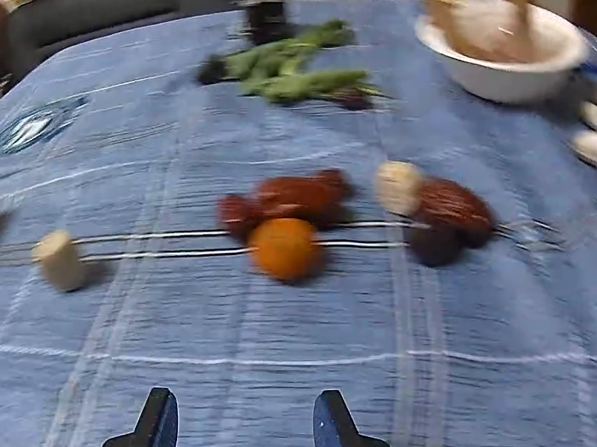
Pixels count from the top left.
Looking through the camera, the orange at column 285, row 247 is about 20.7 centimeters away.
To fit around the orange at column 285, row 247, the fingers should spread 3.3 centimeters.
